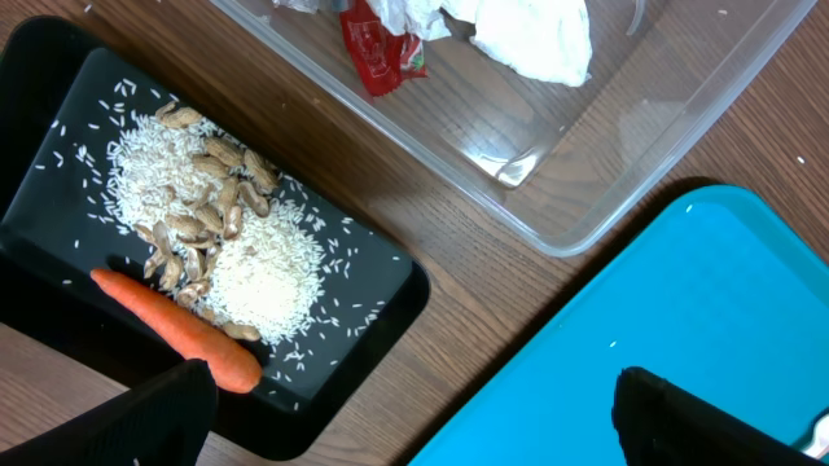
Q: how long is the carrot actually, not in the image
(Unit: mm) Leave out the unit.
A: 126
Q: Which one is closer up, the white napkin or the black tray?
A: white napkin
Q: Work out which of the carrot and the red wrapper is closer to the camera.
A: red wrapper
